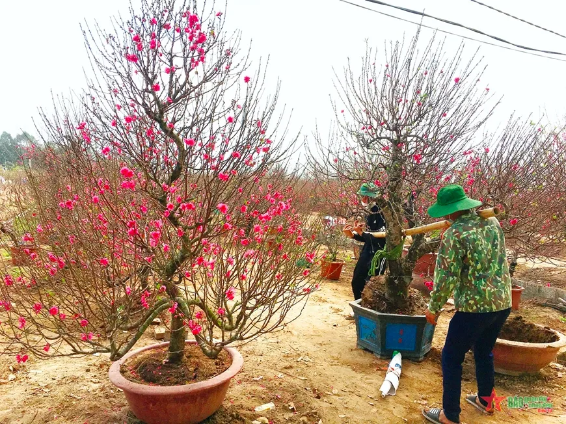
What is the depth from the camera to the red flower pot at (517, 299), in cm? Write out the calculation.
Edges: (518, 285), (512, 309)
True span parallel to the image plane ~ 37.8 cm
Span in pixels = sqrt((518 - 512)**2 + (309 - 285)**2) = 25 px
Focal length ~ 370 px
Distance = focal length * true span / span in pixels = 370 * 37.8 / 25 = 559.4 cm
